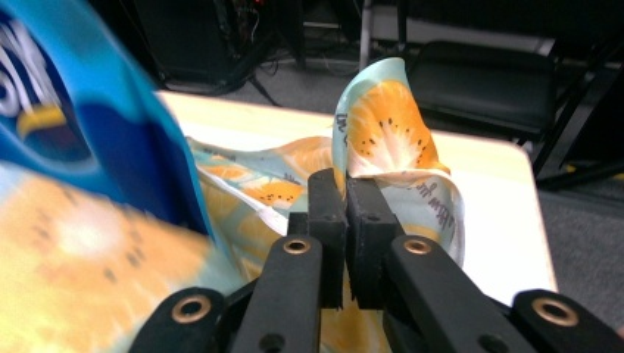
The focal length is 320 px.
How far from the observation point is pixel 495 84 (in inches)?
33.81

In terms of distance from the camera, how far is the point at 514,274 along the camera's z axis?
0.264 m

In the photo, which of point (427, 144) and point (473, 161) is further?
point (473, 161)

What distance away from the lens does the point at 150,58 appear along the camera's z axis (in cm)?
146.4

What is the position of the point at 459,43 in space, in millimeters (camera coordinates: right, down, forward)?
(480, -431, 1020)

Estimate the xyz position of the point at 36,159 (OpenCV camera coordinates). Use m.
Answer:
(-0.096, -0.006, 0.110)

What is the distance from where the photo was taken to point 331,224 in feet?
0.257

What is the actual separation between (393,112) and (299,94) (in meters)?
1.612

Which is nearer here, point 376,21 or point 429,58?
point 429,58

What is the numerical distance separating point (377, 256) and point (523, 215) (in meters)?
0.296

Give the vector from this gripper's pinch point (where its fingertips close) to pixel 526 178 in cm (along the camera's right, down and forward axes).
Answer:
(22.4, -0.7, 23.0)

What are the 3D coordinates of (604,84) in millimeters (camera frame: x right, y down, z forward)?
(810, -257, 876)

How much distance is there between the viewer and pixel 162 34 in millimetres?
1420

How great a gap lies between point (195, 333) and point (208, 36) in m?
1.639

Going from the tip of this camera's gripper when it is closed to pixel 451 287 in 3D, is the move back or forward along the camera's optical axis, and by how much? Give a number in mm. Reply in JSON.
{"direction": "back", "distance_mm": 54}

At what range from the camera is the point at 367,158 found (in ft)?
0.367

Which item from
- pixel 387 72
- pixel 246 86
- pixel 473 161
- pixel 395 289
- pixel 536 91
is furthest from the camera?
pixel 246 86

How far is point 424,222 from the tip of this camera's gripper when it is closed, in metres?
0.033

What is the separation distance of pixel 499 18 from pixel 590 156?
27.30 inches

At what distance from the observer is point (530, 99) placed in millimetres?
812

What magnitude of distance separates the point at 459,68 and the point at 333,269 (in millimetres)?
1001

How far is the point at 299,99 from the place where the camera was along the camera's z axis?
1.639m

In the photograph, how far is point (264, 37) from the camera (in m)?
1.876

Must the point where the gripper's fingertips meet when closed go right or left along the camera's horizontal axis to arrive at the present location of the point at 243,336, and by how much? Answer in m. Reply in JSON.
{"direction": "left", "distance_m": 0.019}

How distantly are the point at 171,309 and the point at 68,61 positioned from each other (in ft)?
0.257

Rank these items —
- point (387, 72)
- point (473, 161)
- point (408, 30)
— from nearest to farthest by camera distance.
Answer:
point (387, 72) → point (473, 161) → point (408, 30)

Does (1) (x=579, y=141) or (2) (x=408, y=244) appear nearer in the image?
(2) (x=408, y=244)
